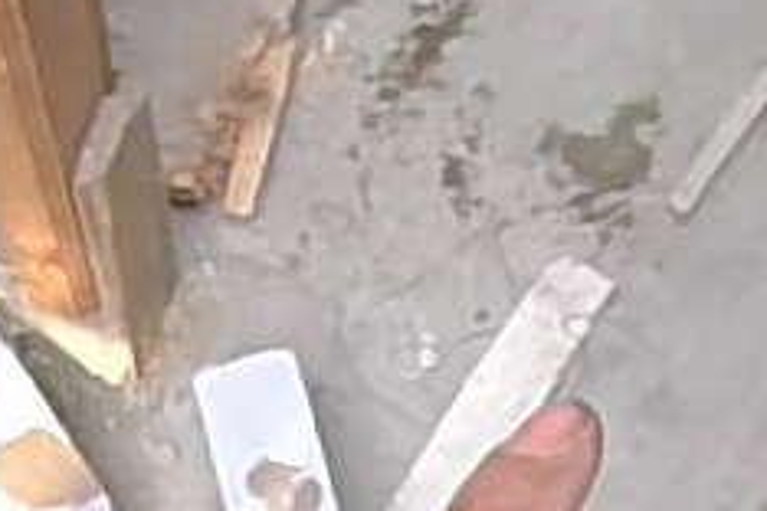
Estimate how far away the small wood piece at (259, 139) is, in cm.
148.1
